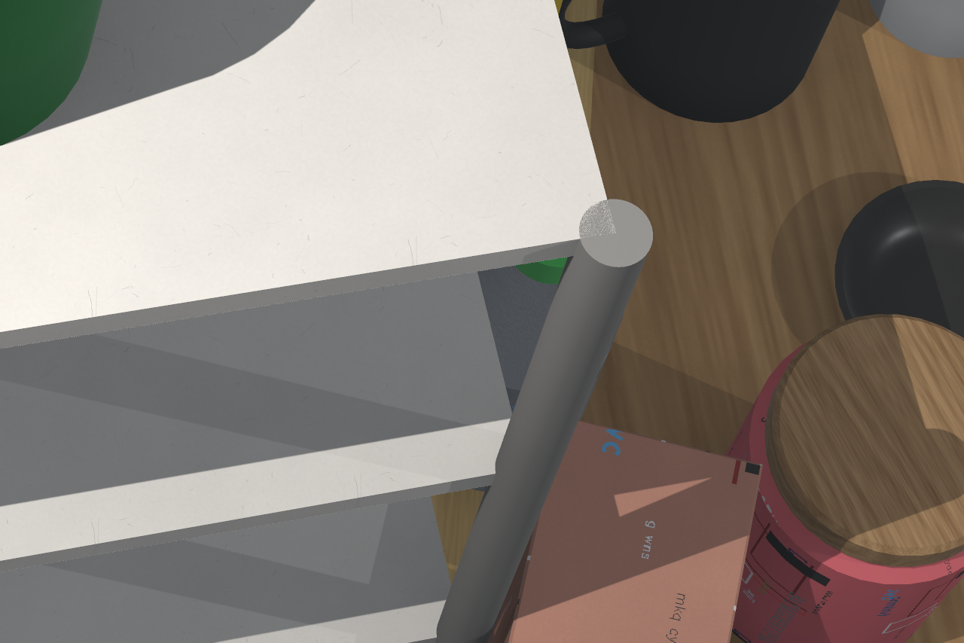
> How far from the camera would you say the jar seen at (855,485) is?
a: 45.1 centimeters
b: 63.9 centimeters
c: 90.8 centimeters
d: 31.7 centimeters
c
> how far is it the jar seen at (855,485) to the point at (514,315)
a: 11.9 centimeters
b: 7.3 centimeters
a
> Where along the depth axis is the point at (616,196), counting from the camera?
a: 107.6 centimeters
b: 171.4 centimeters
a
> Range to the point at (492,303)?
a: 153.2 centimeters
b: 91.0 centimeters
b
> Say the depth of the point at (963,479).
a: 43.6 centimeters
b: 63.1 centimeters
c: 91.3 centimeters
c
